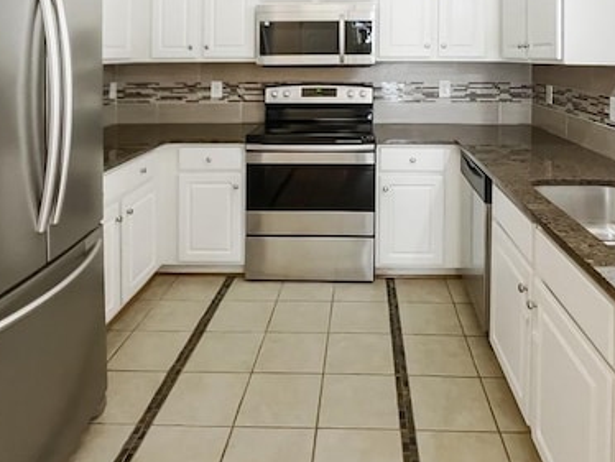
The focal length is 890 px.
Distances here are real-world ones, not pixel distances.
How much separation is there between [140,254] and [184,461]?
209 cm

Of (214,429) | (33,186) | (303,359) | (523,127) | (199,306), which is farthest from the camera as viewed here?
(523,127)

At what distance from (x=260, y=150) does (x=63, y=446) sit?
111 inches

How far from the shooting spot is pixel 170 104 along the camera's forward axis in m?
6.10

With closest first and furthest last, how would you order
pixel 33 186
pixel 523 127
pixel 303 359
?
pixel 33 186 → pixel 303 359 → pixel 523 127

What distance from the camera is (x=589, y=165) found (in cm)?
384

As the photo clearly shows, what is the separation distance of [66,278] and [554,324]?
144 cm

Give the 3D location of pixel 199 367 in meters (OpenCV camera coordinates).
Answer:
(-0.47, 0.59, 3.84)

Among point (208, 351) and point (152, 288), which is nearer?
point (208, 351)

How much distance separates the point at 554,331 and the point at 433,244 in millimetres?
2869

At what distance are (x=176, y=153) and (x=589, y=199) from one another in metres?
2.77

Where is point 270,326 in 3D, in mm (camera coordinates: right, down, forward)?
(-187, 483, 4480)

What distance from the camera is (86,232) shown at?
290 cm

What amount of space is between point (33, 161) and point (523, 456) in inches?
70.1

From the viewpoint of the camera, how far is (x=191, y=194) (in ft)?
17.8

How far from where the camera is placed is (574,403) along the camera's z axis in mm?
2172

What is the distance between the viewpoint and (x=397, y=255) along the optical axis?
5360 mm

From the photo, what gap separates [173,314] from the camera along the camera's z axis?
4697 mm

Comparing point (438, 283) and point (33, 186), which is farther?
point (438, 283)

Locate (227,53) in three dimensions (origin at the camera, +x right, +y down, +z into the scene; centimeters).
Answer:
(-49, -110, 564)

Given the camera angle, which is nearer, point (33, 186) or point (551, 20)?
point (33, 186)

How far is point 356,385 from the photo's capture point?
3.60 metres

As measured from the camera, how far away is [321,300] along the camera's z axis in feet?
16.4
